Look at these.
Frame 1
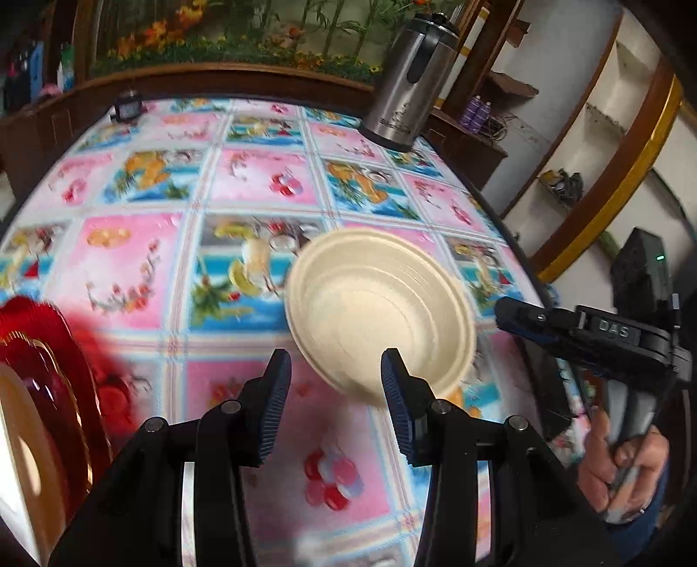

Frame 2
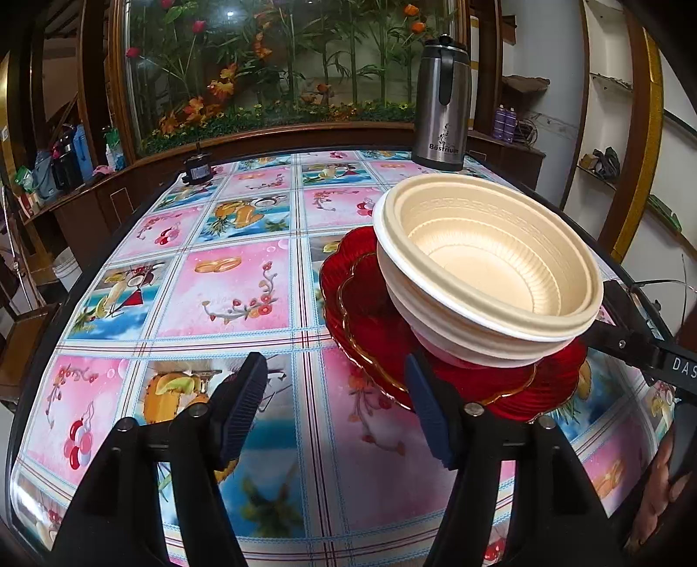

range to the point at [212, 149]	107.6 cm
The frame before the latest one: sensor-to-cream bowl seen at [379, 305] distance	22.0 cm
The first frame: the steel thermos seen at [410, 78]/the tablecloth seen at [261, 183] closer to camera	The tablecloth
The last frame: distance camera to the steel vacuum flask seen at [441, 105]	42.6 cm
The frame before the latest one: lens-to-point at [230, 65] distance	78.8 cm
